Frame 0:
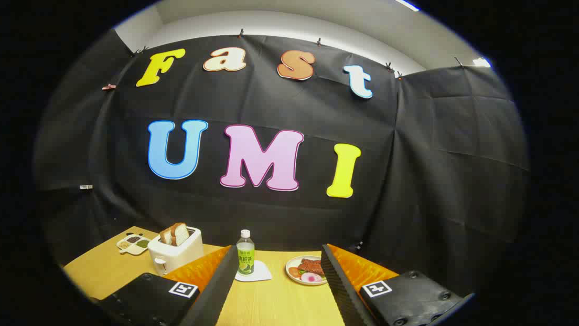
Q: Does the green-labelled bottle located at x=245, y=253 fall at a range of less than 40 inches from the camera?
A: Yes
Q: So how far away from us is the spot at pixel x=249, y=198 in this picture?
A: ~29.3 inches
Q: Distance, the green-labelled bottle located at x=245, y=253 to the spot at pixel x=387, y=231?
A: ~31.2 inches
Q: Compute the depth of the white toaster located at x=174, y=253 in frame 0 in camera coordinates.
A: ~12.6 inches
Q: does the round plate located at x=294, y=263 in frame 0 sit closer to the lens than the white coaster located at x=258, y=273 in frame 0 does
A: No
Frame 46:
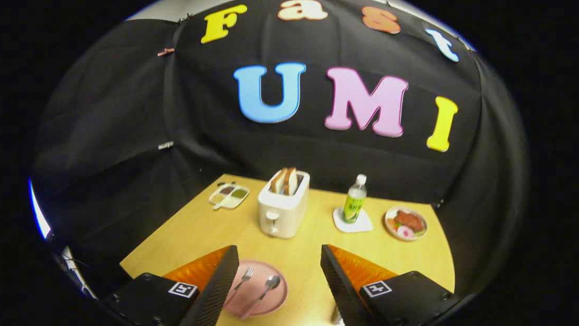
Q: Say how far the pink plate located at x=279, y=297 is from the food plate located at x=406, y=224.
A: ~20.7 inches
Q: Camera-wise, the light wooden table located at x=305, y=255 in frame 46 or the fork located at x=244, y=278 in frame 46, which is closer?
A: The fork
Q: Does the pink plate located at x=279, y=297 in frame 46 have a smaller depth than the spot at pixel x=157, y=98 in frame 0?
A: Yes
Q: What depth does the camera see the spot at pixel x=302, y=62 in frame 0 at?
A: ~31.0 inches
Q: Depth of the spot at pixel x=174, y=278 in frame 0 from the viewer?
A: ~2.5 inches
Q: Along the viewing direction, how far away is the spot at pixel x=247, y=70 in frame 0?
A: ~29.1 inches
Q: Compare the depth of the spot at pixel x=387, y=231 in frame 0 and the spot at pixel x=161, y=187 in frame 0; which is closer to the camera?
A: The spot at pixel x=161, y=187 in frame 0
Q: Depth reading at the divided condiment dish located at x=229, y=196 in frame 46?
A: ~28.4 inches
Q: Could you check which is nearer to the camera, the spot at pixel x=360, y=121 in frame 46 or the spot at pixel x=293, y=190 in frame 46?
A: The spot at pixel x=293, y=190 in frame 46
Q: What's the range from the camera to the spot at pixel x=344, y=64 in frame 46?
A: ~22.8 inches
